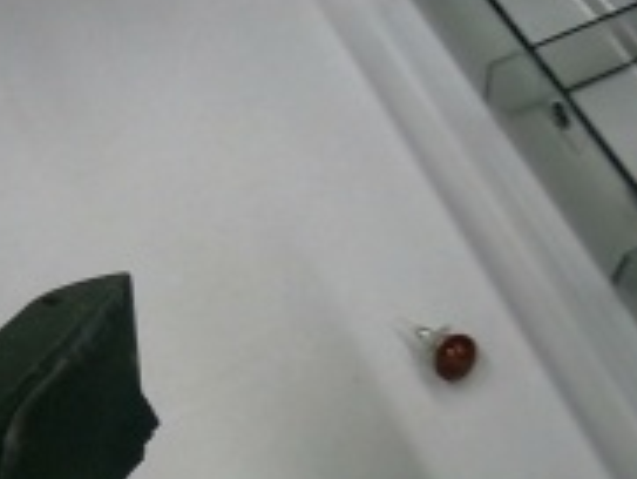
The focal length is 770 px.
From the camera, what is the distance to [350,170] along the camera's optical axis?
208 mm

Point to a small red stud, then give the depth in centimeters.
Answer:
[455,357], 16.9 centimeters

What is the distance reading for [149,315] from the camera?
0.194m

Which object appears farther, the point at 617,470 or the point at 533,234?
the point at 533,234

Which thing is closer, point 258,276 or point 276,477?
point 276,477

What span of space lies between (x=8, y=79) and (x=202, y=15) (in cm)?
6.1

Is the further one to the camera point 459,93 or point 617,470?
point 459,93

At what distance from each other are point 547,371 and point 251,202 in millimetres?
88

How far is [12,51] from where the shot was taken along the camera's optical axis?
243 millimetres

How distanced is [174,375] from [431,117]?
3.84 inches

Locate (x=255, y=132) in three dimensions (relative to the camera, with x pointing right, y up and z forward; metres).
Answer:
(-0.017, 0.030, 0.217)

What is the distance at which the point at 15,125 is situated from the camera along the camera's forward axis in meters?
0.228

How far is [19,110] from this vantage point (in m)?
0.231

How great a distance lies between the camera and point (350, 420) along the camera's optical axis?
175 mm

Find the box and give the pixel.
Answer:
(536, 47)

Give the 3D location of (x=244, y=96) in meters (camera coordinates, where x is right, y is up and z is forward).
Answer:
(-0.021, 0.041, 0.224)

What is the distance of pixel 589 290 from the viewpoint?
0.183m

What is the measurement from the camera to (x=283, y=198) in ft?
0.675
